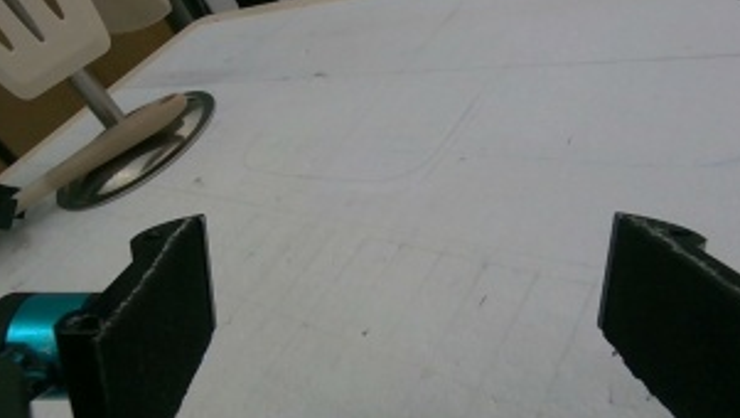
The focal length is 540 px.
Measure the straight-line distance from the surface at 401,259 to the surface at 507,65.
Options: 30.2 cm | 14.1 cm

14.1 cm

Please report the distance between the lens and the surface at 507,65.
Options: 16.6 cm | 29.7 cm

29.7 cm

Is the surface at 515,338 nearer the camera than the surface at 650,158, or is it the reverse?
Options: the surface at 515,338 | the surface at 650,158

the surface at 515,338

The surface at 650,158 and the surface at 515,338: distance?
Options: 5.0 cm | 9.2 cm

9.2 cm

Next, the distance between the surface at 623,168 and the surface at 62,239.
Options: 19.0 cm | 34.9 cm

34.9 cm

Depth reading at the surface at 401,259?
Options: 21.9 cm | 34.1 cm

21.9 cm

